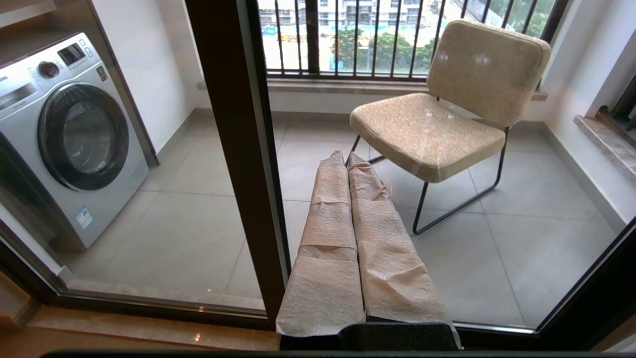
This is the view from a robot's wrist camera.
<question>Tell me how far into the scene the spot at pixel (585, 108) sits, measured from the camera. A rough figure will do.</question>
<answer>1.7m</answer>
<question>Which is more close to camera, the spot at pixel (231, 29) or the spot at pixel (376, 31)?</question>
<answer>The spot at pixel (231, 29)</answer>
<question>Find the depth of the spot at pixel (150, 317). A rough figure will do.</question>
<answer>1.3m</answer>
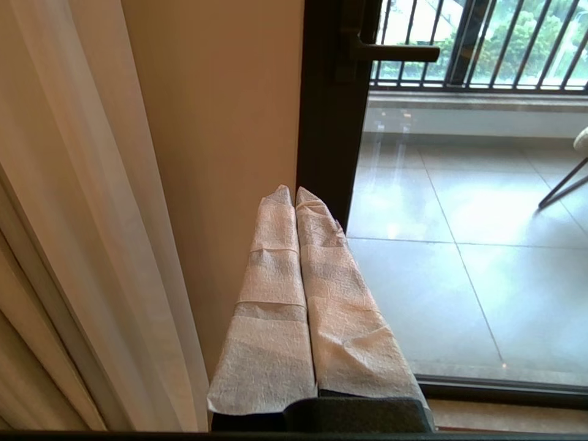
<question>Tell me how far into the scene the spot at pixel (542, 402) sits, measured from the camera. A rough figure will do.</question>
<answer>1.3m</answer>
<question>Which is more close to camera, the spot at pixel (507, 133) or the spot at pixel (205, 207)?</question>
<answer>The spot at pixel (205, 207)</answer>
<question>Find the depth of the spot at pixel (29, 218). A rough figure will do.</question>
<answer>0.4m</answer>
